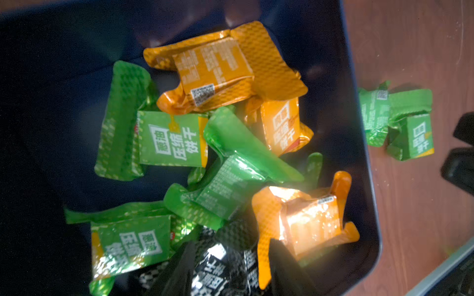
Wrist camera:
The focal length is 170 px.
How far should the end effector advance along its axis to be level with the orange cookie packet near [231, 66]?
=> 5.3 centimeters in the pointing direction.
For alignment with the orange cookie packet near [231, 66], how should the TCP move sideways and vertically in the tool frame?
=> 0.2 centimeters left and 8.6 centimeters up.
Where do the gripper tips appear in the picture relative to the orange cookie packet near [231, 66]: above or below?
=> The gripper tips appear below the orange cookie packet near [231, 66] in the picture.
